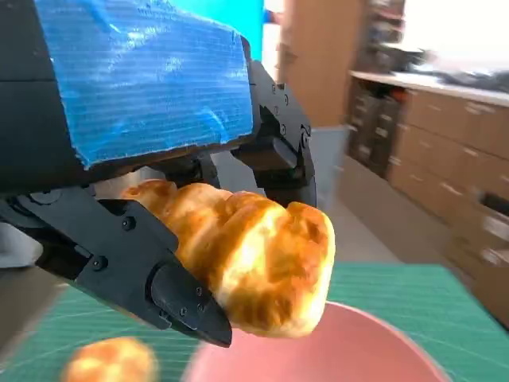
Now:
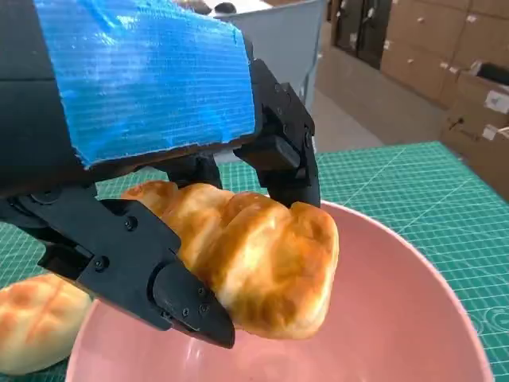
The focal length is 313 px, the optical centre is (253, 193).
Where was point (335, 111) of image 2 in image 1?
[345, 214]
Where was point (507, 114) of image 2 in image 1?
[506, 240]
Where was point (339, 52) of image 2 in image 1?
[351, 160]
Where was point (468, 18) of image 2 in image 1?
[467, 151]
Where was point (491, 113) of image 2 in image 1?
[492, 238]
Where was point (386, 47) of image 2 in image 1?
[395, 163]
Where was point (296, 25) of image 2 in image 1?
[322, 145]
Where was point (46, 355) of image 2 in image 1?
out of view
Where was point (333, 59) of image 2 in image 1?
[346, 166]
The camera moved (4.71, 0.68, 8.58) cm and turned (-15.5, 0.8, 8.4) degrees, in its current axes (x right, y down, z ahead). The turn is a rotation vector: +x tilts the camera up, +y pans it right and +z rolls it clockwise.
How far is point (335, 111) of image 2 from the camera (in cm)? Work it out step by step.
Match in image 1: (345, 214)
Lens distortion: small
With the camera's turn undone = (345, 214) rotated by (15.5, -0.8, -8.4) degrees = (338, 115)
Shift in y = 115 − 111 = 4 px, too small to triangulate
Depth ≈ 197.4 cm
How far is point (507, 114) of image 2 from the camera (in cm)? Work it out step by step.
Match in image 1: (506, 240)
Lens distortion: small
With the camera's turn undone = (506, 240) rotated by (15.5, -0.8, -8.4) degrees = (500, 118)
Shift in x = 500 − 507 = -7 px, too small to triangulate
Depth ≈ 131.5 cm
